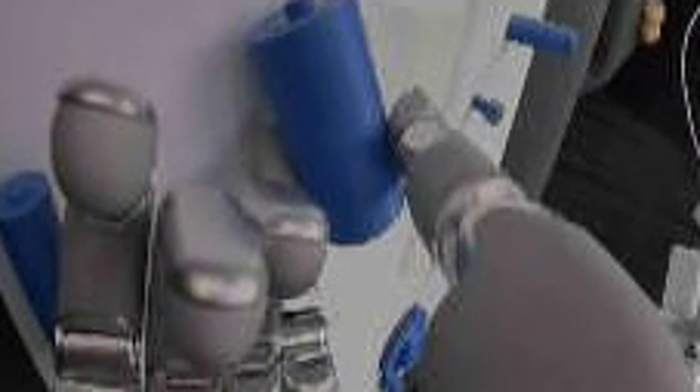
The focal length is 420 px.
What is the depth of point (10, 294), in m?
0.09
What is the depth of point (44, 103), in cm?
7.7
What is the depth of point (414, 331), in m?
0.35
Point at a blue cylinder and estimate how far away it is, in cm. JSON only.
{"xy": [328, 106], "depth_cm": 11.6}
